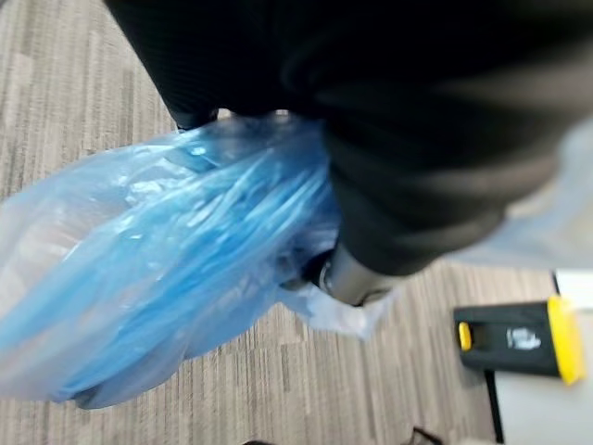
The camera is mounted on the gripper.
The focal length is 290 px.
how much behind the surface at (39, 41) is the surface at (499, 345)
In millimeters, please.

Roughly 840 millimetres.

Based on this photo, what's the distance between the surface at (499, 345) and the surface at (536, 363), in millimeters?

Roughly 149 millimetres.

Work out how far the surface at (536, 363) is from the camera's viewpoint. In millimeters, please.

Roughly 1244 millimetres.

Compute the norm of the vector from the surface at (174, 40) to the surface at (321, 227). In millimeters, please.

Roughly 66 millimetres.

The surface at (321, 227) is how far from the camera, in millimeters?

Roughly 104 millimetres.

What distance separates the surface at (39, 41) from the surface at (536, 19), in millimeters?

Roughly 780 millimetres.

I'm checking: the surface at (410, 334) further than 2000 millimetres from the camera? Return a boolean.

False

What is the range offset of the surface at (174, 40) behind the surface at (536, 19), in millimeters?

Roughly 23 millimetres.

